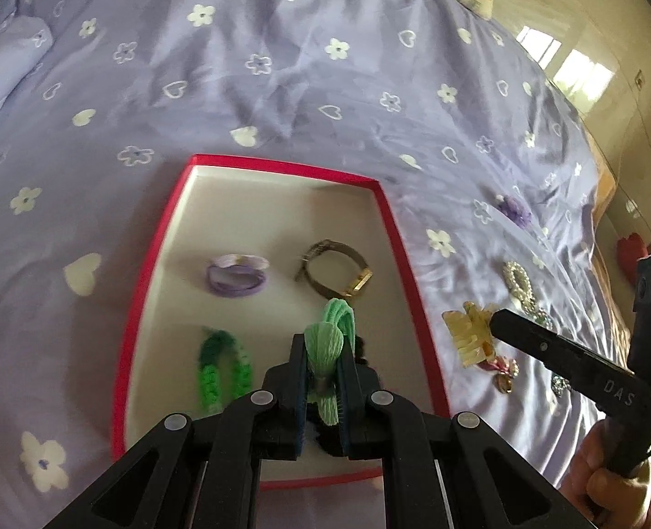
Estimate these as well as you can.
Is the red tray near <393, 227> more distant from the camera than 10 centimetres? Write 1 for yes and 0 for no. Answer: 1
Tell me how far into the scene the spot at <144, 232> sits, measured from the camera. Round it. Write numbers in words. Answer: twenty centimetres
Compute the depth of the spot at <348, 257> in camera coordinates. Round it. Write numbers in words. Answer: twenty-six centimetres
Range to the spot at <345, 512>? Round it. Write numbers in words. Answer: twelve centimetres
